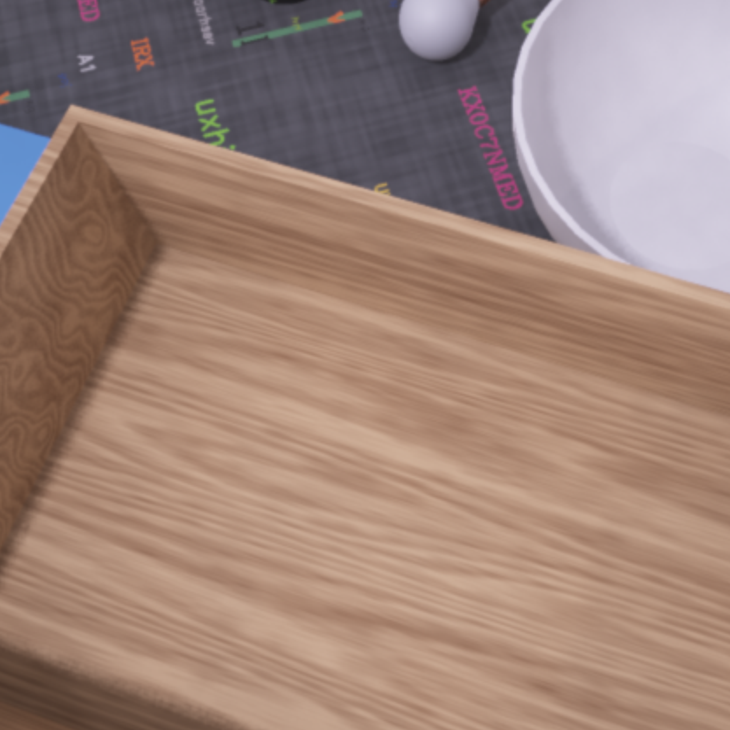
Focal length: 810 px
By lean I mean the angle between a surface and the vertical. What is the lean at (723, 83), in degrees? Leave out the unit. 43
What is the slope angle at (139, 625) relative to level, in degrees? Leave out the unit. 0
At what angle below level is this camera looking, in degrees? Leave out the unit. 68
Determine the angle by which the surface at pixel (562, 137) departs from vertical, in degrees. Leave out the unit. 41
